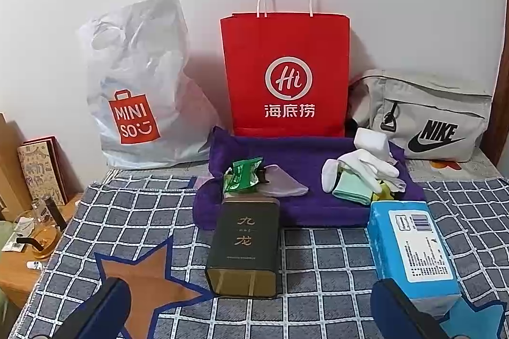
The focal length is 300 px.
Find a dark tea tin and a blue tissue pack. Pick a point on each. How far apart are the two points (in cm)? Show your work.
Dark tea tin: pixel (243, 248), depth ≈ 32.8 cm
Blue tissue pack: pixel (411, 248), depth ≈ 31.3 cm
Gap across the image ≈ 20.2 cm
Depth gap = 32.8 - 31.3 = 1.5 cm
Total distance = √(gap across the image² + depth gap²) = √(20.2² + 1.5²) = 20.3 cm
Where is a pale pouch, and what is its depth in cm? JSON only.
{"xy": [281, 186], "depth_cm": 46.9}
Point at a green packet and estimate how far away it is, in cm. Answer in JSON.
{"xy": [241, 175], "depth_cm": 47.7}
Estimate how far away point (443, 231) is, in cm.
39.5
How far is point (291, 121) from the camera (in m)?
0.555
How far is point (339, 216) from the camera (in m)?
0.407
